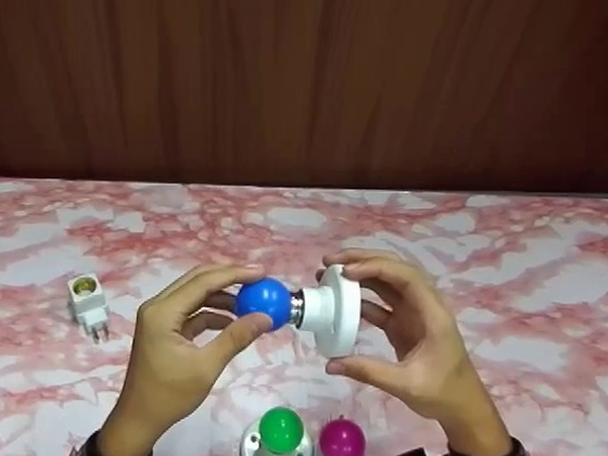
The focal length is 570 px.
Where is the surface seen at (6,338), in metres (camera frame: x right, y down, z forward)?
(-0.360, 0.134, 0.644)

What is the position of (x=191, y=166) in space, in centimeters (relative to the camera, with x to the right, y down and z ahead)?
(-17.0, -9.3, 85.4)

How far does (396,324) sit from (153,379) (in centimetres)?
20.7

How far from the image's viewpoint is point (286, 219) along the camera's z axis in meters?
0.84

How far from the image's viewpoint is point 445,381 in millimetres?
438

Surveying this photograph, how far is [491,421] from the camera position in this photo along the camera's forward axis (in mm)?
455

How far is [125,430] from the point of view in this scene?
38.9 centimetres

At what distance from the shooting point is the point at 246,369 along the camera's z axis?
0.66 m

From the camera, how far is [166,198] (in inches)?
33.00

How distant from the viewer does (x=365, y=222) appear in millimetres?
853

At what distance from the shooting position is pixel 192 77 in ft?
2.50

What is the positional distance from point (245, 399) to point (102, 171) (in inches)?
16.69

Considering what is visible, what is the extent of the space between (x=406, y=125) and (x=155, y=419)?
0.59 m

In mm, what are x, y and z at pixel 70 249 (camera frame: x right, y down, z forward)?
(-321, 28, 751)

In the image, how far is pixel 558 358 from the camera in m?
0.73
